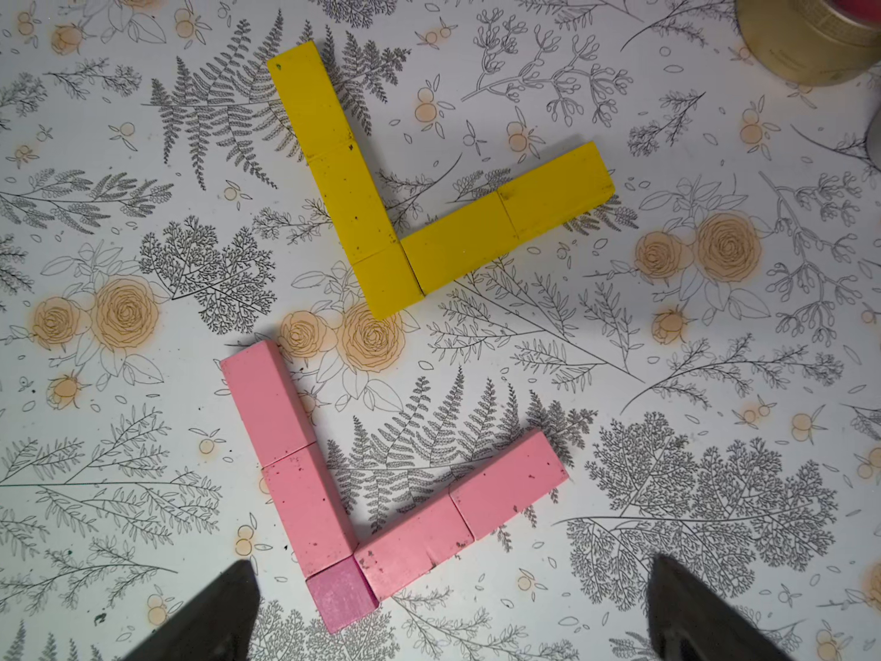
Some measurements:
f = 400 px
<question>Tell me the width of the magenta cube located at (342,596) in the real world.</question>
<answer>0.030 meters.</answer>
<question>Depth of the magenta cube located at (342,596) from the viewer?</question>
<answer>0.216 meters.</answer>
